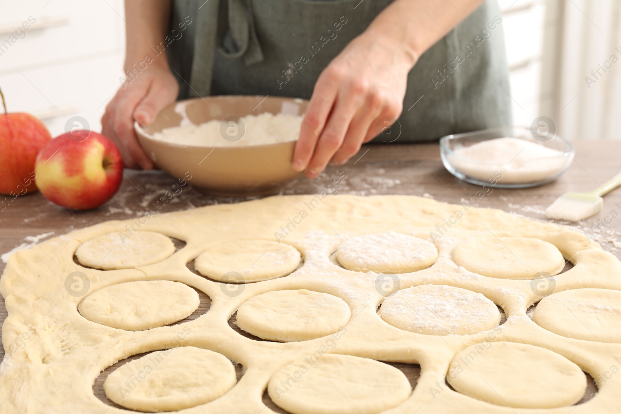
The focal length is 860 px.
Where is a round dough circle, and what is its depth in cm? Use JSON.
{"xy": [517, 375], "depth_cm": 57.1}
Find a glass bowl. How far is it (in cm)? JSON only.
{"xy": [505, 166], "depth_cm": 82.8}
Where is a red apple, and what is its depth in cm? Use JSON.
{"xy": [79, 170], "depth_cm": 78.1}
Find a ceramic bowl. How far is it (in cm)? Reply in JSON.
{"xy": [223, 159], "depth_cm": 77.6}
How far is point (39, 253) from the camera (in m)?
0.717
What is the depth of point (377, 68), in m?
0.791
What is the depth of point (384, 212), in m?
0.790
